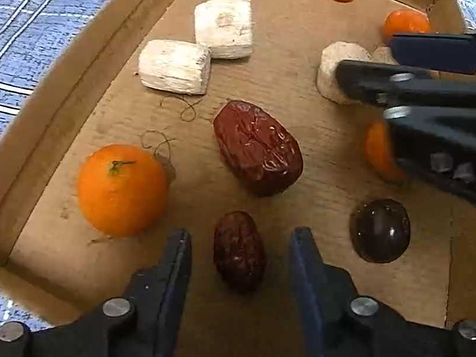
1. Which side of the image has the small dark fruit at <381, 231> in it, right or left?
right
2. If a robot misplaced the small dark fruit at <381, 231> onto the dark red date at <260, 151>'s location, which direction in the image fixes it, right or left?
right
3. Suppose the image is mirrored across its vertical midline. Is the cardboard tray at <22, 233> then left or right of centre?
right
4. If you slide a sheet of paper up over the printed photo from its bottom edge, which of the dark red date or the small dark fruit at <381, 231> gets hidden first?
the small dark fruit
5. Between saying the cardboard tray at <22, 233> is on the photo's right and saying it is on the photo's left, which is accurate, the second or the first?
the second
